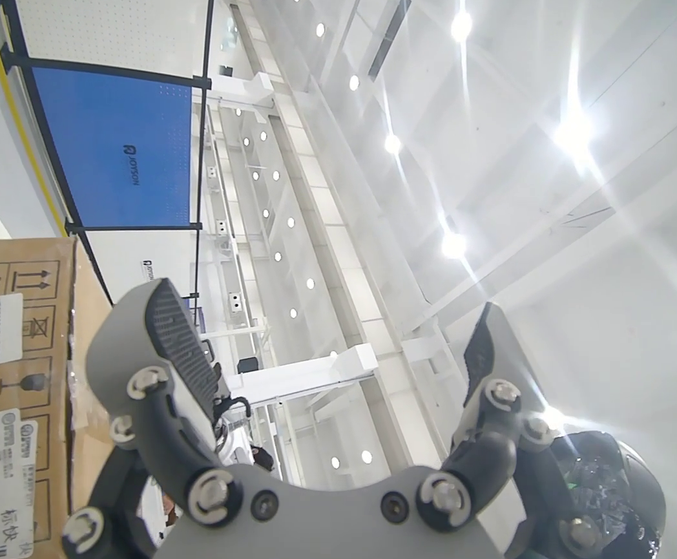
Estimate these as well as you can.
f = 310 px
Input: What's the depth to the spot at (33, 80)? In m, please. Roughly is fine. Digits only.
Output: 1.7
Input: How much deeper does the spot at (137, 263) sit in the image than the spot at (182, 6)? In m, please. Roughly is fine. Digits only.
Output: 1.4
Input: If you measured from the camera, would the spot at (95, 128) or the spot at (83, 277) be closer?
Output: spot at (83, 277)
